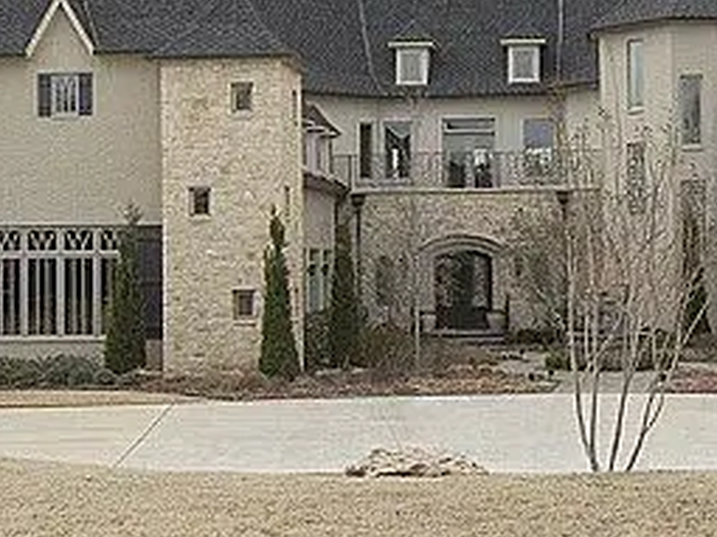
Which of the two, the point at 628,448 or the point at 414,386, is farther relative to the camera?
the point at 414,386

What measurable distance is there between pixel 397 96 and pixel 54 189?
1270 centimetres

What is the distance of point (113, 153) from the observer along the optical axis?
36.1 m

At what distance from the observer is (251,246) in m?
34.6

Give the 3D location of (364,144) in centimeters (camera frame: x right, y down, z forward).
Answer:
(13, -291, 4723)

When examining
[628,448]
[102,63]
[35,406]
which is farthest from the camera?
[102,63]

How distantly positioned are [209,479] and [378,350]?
71.7ft

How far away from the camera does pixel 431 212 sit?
44721mm

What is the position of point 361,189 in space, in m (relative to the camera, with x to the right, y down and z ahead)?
(0.06, -1.77, 45.15)

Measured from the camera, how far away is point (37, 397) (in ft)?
104

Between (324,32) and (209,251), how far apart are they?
13.7 m

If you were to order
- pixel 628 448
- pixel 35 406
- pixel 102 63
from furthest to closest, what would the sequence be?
pixel 102 63
pixel 35 406
pixel 628 448

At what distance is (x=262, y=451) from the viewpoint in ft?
72.2

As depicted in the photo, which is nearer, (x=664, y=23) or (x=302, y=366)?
(x=302, y=366)

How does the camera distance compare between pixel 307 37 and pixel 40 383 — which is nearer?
pixel 40 383

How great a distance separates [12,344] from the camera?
3652 cm

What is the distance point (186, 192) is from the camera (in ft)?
114

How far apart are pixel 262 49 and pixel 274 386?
19.3 ft

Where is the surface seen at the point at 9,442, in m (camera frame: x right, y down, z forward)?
(-4.04, 2.01, 23.93)

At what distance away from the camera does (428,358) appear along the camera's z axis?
1459 inches

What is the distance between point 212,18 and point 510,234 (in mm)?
11384

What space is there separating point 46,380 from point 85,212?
3.27 metres

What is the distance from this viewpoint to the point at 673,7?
42.1 metres
